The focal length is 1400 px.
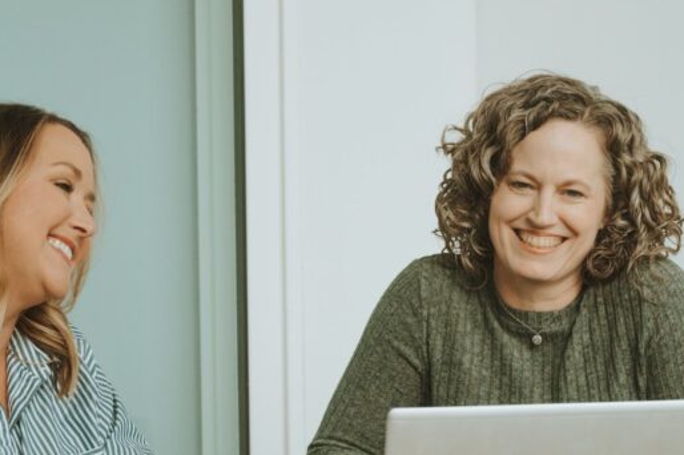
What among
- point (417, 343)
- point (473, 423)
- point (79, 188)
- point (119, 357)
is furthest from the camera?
point (119, 357)

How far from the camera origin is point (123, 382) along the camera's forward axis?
3082mm

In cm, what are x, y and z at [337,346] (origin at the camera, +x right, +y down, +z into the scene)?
(-1, 30, 349)

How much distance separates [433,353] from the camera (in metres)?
2.13

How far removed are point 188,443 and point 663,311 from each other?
152 cm

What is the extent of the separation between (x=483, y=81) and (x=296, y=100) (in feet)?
2.29

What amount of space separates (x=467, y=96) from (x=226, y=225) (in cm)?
87

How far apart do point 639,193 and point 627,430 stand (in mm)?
869

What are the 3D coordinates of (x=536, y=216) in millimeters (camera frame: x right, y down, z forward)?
(287, -16, 2076)

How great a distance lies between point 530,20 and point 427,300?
5.86ft

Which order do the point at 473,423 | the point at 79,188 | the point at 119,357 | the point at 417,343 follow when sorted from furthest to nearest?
the point at 119,357 > the point at 417,343 > the point at 79,188 > the point at 473,423

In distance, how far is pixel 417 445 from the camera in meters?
1.28

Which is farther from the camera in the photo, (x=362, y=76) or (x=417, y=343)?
(x=362, y=76)

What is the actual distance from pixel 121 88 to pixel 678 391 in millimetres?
1557

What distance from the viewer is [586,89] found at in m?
2.20

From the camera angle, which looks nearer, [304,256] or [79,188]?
[79,188]

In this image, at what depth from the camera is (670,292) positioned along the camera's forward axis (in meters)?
2.05

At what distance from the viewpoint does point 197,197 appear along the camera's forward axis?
10.7ft

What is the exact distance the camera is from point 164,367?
125 inches

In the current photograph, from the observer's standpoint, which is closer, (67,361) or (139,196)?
(67,361)

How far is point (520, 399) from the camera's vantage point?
2.06 m

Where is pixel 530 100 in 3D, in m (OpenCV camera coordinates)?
(0.29, -0.20, 2.18)

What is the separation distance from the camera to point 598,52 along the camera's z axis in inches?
142
